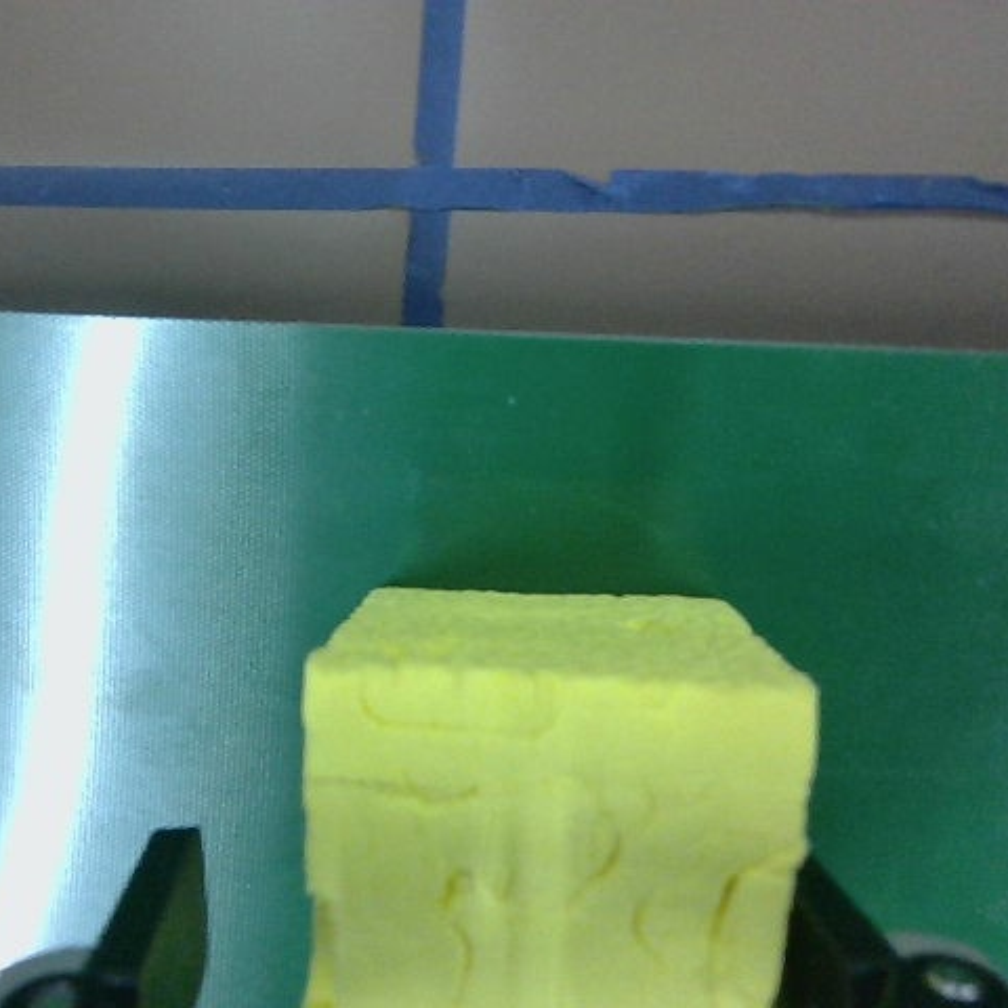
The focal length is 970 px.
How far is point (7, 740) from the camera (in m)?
0.178
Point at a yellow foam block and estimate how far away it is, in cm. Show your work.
Position in the image: (559, 782)
Edge pixels: (305, 798), (805, 798)
Size in pixels = 805 − 305 = 500 px
Physical size ≈ 5.9 cm
Depth = focal length × physical size ÷ size in pixels = 970 × 5.9 ÷ 500 = 11.4 cm
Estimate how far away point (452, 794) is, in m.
0.116
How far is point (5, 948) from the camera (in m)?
0.180
